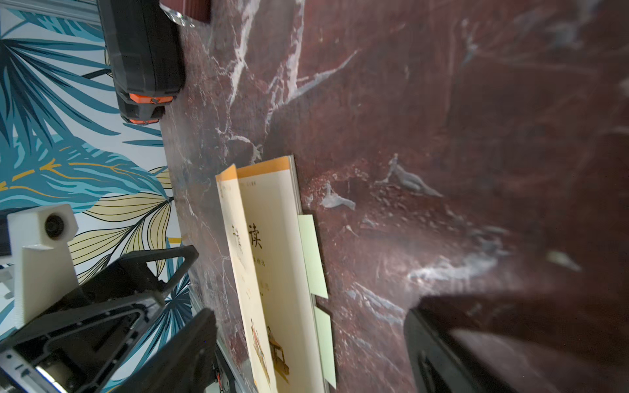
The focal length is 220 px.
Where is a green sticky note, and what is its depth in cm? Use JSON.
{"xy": [317, 287], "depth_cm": 14.7}
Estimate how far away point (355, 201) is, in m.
0.11
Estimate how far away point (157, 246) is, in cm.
66.8
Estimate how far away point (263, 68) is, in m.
0.16
